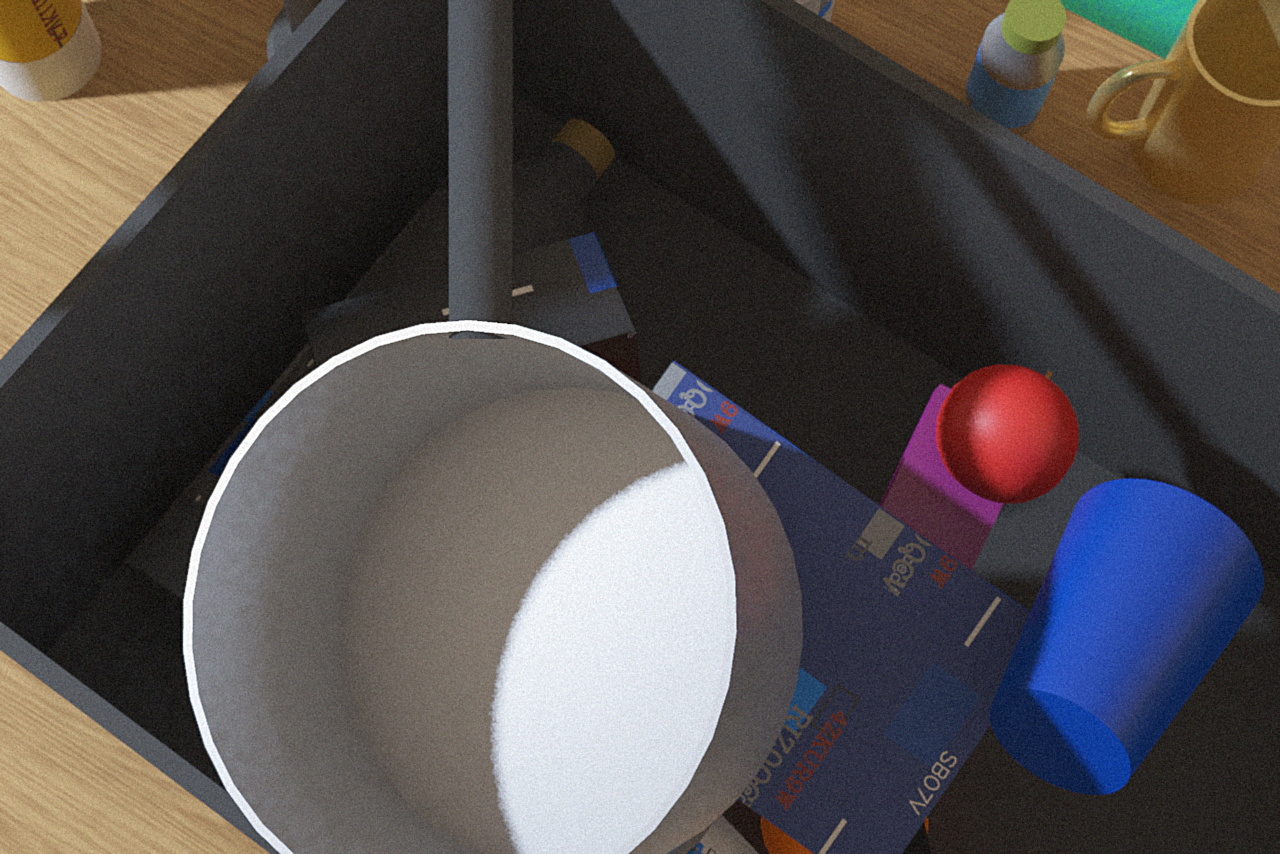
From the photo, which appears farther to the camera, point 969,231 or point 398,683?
point 969,231

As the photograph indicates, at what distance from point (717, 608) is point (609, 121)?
13.57 inches

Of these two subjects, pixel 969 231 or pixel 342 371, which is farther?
pixel 969 231

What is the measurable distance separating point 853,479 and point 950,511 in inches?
4.82

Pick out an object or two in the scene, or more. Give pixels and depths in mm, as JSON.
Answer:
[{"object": "cup", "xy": [1122, 632], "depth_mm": 659}, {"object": "mug", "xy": [1198, 115], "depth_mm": 914}]

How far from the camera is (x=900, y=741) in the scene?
0.722 meters

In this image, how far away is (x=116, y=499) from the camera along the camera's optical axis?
853 millimetres

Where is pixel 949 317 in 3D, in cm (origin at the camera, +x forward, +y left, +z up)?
(89.8, -15.2, 5.4)

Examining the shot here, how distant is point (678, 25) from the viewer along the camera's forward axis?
827 millimetres

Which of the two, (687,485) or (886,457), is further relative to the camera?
(886,457)

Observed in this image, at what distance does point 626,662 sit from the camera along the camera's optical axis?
70.7cm

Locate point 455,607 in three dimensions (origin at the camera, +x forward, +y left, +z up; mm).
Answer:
(731, 74, -72)

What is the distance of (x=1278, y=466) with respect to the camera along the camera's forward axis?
32.27 inches

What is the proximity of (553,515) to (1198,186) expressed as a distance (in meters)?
0.440

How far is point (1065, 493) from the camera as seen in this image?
0.924 meters

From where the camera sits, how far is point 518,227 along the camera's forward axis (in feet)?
2.870

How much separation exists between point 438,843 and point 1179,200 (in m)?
0.542

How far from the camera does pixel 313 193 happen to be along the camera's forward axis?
846 millimetres
